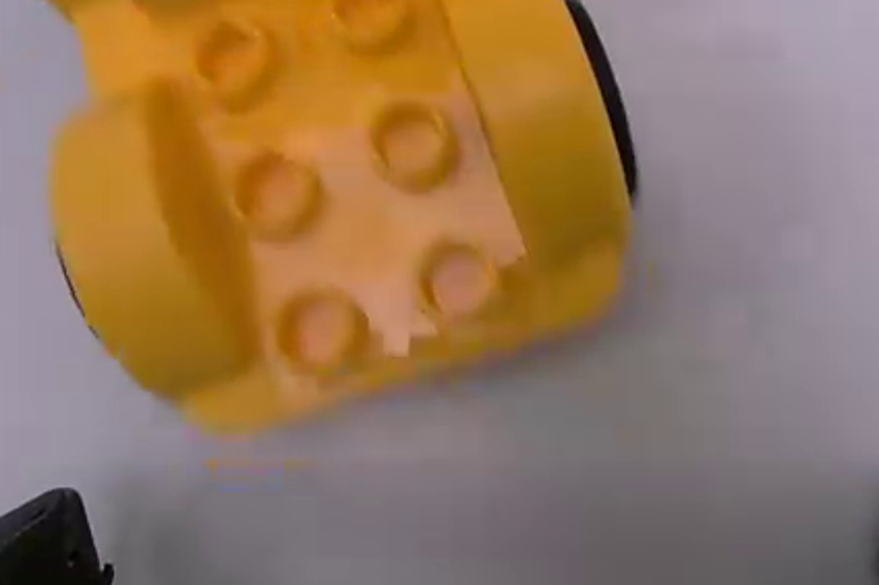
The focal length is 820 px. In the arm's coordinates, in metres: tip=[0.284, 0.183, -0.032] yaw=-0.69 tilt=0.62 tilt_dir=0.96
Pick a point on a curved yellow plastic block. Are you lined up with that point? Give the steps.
Curved yellow plastic block: at (338, 183)
Spot straight below the gripper: (496, 519)
Gap right in the image: about -0.015 m
Gap up in the image: about 0.039 m
Image right, in the arm's axes = (cos(yaw), sin(yaw)) = (cos(-0.69), sin(-0.69)) = (0.771, -0.637)
Image up, in the arm's axes = (-sin(yaw), cos(yaw)) = (0.637, 0.771)
Move = gap right * image right + gap up * image up = -0.015 * (0.771, -0.637) + 0.039 * (0.637, 0.771) = (0.013, 0.040) m
Target = tip + move = (0.284, 0.183) + (0.013, 0.040) = (0.297, 0.223) m
Length of the move = sqrt(0.013^2 + 0.040^2) = 0.042 m
Lined up (within 0.02 m)? 0.042 >= 0.02, so no
